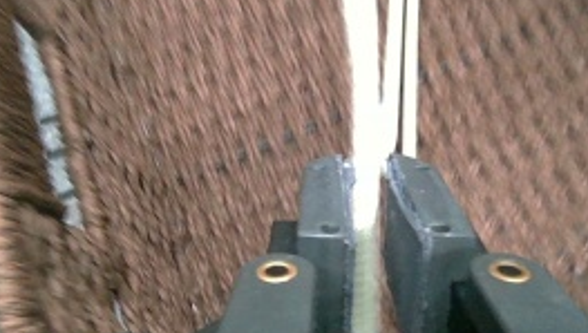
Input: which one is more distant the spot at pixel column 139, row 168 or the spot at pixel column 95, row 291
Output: the spot at pixel column 139, row 168
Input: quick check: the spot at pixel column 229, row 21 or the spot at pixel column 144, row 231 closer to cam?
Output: the spot at pixel column 144, row 231
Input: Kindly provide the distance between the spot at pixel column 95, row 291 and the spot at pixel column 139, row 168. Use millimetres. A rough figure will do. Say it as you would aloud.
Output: ninety-three millimetres
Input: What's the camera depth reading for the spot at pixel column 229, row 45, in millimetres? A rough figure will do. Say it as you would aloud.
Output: two hundred fifty-six millimetres
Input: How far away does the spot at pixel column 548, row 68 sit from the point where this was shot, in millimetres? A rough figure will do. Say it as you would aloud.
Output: two hundred thirty-two millimetres
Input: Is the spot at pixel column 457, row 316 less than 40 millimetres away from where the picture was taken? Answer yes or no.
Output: no
